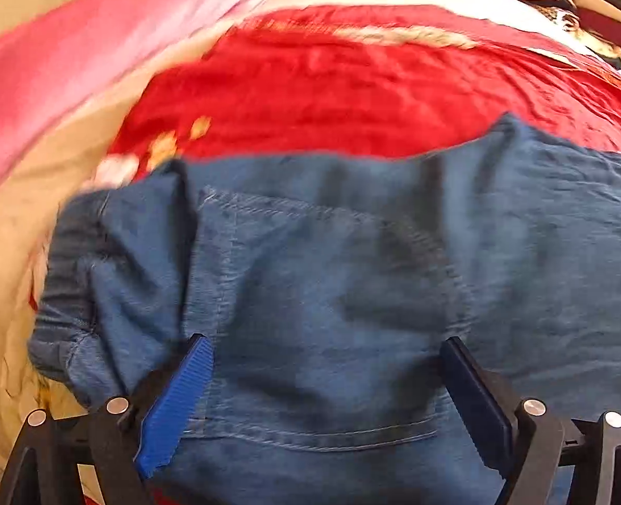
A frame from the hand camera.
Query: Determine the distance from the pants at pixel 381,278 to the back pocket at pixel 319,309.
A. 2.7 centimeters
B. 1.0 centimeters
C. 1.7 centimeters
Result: A
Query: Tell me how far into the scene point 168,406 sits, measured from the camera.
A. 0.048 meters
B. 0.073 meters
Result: B
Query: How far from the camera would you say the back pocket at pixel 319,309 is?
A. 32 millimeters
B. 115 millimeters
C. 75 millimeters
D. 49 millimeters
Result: B
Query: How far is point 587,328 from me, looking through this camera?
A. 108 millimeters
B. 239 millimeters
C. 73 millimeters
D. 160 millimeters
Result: A
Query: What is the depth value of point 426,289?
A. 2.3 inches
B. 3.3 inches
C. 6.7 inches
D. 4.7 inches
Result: D
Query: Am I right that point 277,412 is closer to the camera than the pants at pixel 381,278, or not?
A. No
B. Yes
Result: B
